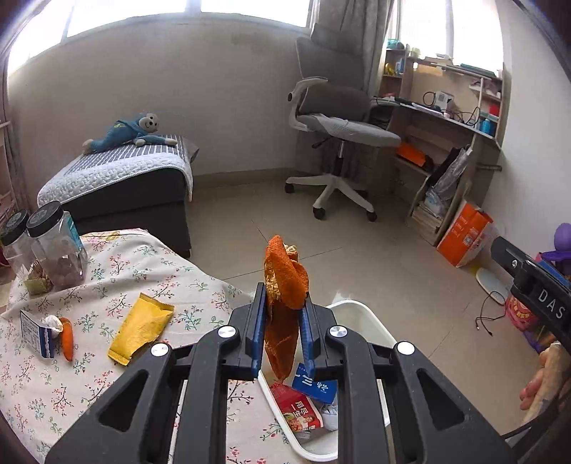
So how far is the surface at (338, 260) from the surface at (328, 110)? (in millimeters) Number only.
833
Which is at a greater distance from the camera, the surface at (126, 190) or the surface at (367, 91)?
surface at (367, 91)
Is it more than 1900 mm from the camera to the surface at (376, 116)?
No.
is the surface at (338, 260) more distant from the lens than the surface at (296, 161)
No.
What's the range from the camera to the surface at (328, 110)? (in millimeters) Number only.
1076
